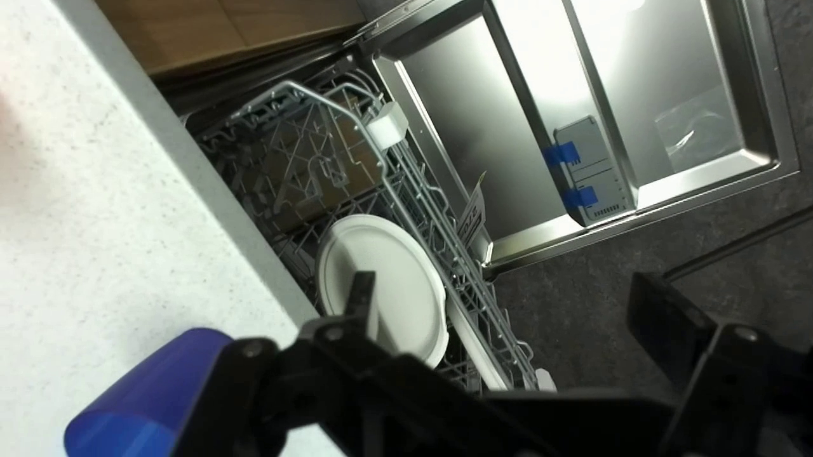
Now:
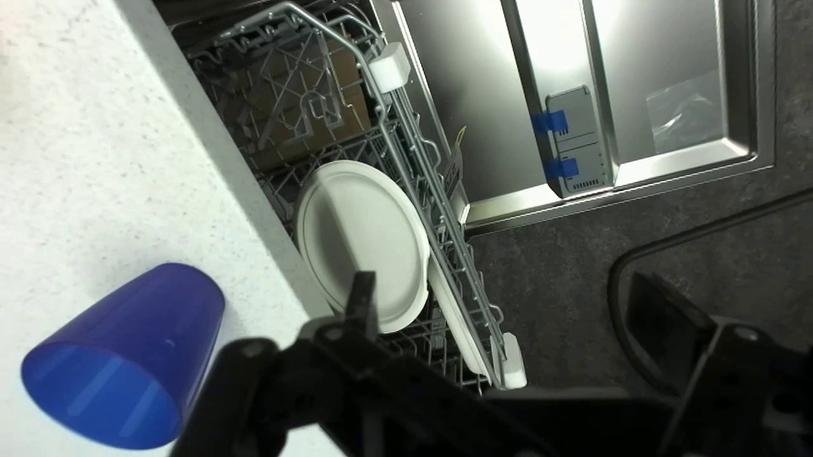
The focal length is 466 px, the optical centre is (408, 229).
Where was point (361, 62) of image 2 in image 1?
[358, 125]
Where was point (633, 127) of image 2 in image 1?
[646, 149]
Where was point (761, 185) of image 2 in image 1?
[794, 191]
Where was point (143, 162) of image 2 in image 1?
[165, 238]
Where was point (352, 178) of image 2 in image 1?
[365, 230]
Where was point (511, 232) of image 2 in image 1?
[540, 266]
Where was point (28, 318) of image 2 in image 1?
[73, 393]
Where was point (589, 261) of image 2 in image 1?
[625, 287]
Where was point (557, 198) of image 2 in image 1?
[580, 227]
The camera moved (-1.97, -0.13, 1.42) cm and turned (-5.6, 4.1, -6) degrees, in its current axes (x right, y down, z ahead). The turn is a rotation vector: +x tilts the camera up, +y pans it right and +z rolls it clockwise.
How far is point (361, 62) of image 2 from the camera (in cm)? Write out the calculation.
Same point in image 1: (358, 125)
Lens distortion: small
With the camera's turn undone = (358, 125) rotated by (5.6, -4.1, 6) degrees = (336, 68)
Shift in x = 336 − 361 = -25 px
Pixels from centre = 336 − 408 = -72 px
Depth = (focal length × move right − pixels from centre × move ahead) ÷ shift = (466 × (-1.97) − (-72) × 1.42) ÷ (-25) = (-918.02 − (-102.24)) ÷ (-25) = -815.78 ÷ (-25) = 32.6 cm
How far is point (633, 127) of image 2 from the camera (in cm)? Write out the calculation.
Same point in image 1: (646, 149)
Lens distortion: small
With the camera's turn undone = (646, 149) rotated by (5.6, -4.1, 6) degrees = (619, 128)
Shift in x = 619 − 633 = -14 px
Pixels from centre = 619 − 408 = 211 px
Depth = (focal length × move right − pixels from centre × move ahead) ÷ shift = (466 × (-1.97) − 211 × 1.42) ÷ (-14) = (-918.02 − 299.62) ÷ (-14) = -1217.64 ÷ (-14) = 87.0 cm
